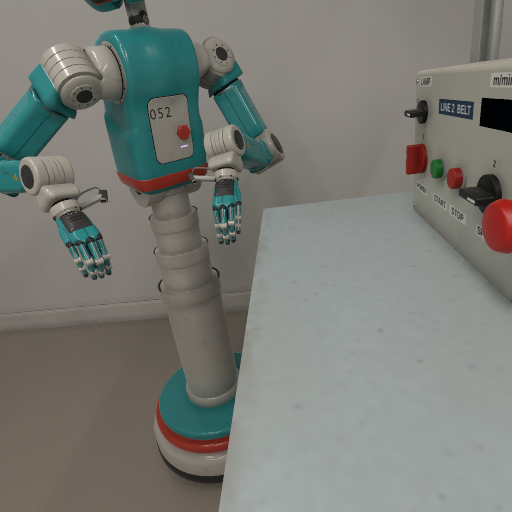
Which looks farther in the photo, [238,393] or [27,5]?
[27,5]

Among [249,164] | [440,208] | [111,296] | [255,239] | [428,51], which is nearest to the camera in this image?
[440,208]

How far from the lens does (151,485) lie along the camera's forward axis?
1.056 m

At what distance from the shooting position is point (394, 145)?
1.484m

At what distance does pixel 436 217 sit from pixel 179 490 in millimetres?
983

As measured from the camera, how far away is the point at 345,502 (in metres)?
0.195

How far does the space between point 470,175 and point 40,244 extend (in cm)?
184.3

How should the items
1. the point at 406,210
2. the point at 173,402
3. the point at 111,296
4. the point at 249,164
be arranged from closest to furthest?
1. the point at 406,210
2. the point at 249,164
3. the point at 173,402
4. the point at 111,296

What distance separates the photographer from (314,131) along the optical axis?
1482 mm

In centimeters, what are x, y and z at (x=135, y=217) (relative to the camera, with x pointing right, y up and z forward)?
(-53.3, 17.0, 167.7)

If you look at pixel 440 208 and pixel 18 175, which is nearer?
pixel 440 208

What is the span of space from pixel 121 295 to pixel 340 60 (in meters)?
1.401

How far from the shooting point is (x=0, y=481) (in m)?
1.138

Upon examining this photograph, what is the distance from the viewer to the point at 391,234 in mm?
500

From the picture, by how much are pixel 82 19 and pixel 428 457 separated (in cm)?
167.7

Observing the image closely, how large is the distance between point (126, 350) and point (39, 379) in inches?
13.86

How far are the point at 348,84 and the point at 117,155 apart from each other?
0.970 meters

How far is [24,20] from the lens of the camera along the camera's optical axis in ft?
4.547

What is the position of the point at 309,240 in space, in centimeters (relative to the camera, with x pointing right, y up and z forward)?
(7.3, 2.1, 52.1)

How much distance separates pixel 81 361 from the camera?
5.364 feet

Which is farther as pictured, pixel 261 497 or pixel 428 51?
pixel 428 51

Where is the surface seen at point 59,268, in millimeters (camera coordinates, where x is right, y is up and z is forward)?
(-937, -60, 1808)

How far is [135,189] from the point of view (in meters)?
0.810
